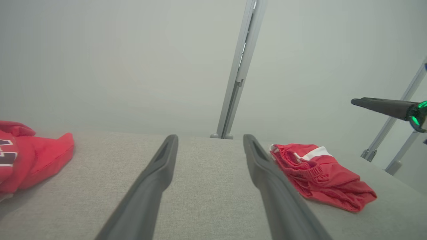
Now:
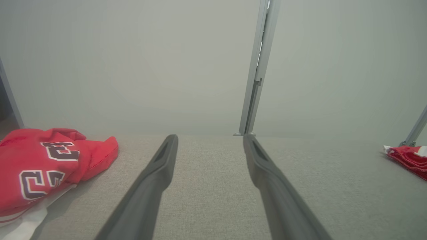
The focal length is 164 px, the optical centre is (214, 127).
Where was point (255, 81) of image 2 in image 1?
[236, 82]
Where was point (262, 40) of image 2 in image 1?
[246, 40]
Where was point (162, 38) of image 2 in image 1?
[138, 25]
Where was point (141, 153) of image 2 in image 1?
[103, 155]
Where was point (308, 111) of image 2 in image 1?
[285, 116]
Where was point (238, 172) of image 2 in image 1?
[213, 180]
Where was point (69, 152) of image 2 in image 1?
[2, 154]
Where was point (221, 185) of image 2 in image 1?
[193, 196]
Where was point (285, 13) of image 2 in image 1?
[270, 16]
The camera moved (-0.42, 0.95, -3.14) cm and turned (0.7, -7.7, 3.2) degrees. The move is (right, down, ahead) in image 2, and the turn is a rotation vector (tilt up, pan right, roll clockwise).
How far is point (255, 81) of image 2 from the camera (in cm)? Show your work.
Same point in image 1: (236, 82)
Lens distortion: small
With the camera's turn undone = (236, 82) rotated by (-0.7, 7.7, -3.2) degrees = (256, 81)
Disparity in x = 256 - 255 = 1 px, too small to triangulate
Depth ≈ 70.1 cm
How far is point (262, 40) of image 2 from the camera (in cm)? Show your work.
Same point in image 1: (246, 40)
Lens distortion: small
With the camera's turn undone = (246, 40) rotated by (-0.7, 7.7, -3.2) degrees = (264, 37)
Disparity in y = 37 - 40 = -3 px, too small to triangulate
Depth ≈ 63.9 cm
